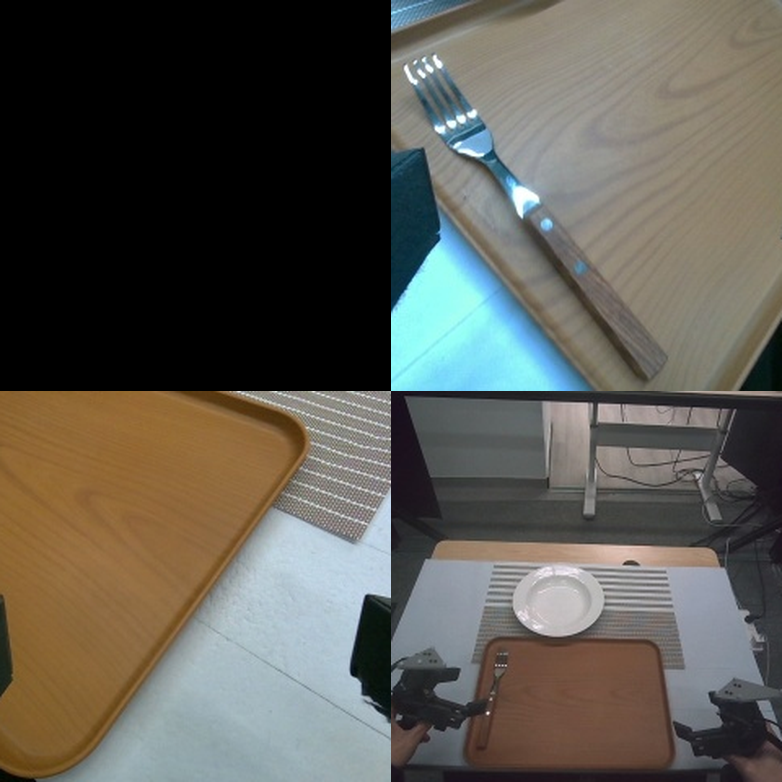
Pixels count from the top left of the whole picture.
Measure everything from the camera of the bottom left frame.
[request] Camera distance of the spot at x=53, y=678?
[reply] 17.1 cm
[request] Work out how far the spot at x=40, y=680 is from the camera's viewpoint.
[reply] 17.0 cm
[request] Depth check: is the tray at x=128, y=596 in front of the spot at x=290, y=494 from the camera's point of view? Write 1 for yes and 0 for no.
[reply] 1
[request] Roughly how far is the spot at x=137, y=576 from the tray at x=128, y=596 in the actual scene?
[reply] 1.4 cm
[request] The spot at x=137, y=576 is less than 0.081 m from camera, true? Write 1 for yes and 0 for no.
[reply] 0
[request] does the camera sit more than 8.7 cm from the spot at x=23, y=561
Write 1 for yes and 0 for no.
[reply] 1
